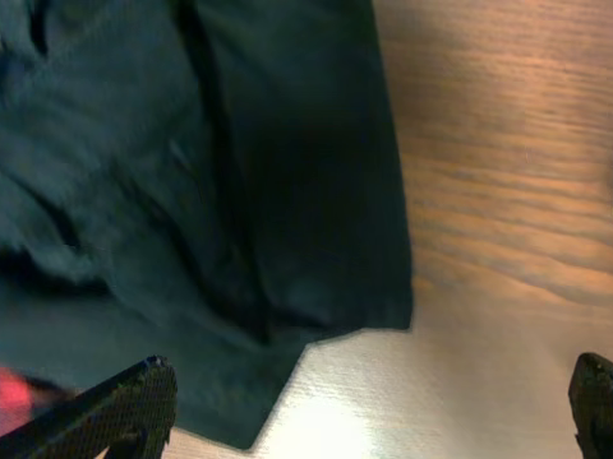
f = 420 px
How much approach distance remains between the fingertips and the black garment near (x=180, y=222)?
A. 16.1 cm
B. 8.9 cm
C. 51.8 cm
D. 28.8 cm
Answer: B. 8.9 cm
Is the black garment on the left or right of the gripper as seen in the photo?
A. left
B. right
Answer: A. left
